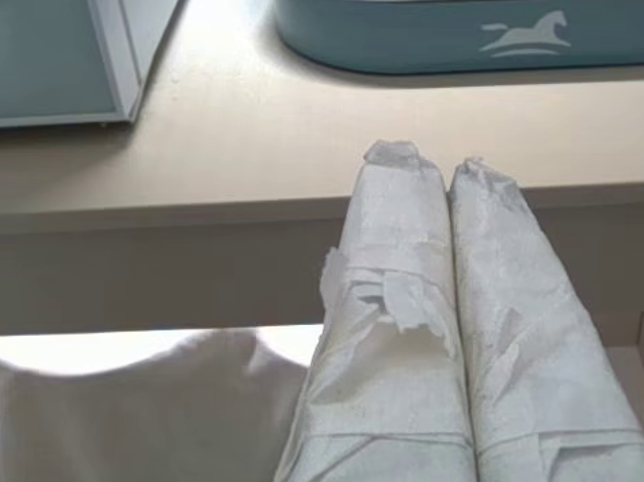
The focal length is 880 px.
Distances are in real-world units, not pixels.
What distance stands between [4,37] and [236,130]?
0.139 metres

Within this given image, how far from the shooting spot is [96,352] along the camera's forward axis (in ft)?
2.489

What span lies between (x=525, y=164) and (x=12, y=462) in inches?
21.80

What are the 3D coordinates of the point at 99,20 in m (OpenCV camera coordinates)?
(-0.122, -0.122, 0.495)

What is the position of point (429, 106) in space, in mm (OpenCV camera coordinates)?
(66, -83, 541)

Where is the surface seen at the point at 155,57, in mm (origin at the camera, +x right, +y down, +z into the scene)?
(-115, -127, 618)

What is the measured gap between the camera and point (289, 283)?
1.716ft

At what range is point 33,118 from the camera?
536 mm

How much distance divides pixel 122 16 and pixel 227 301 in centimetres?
18.1

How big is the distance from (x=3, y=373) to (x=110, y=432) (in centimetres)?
10.4

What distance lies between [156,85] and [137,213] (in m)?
0.130

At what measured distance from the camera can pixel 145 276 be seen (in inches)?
20.63

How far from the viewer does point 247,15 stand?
0.658m

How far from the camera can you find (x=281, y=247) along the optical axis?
504 mm

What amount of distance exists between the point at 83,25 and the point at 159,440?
1.344 feet

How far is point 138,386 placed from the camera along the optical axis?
758 mm

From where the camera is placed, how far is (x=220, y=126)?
21.40 inches

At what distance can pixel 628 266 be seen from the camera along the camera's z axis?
505 millimetres
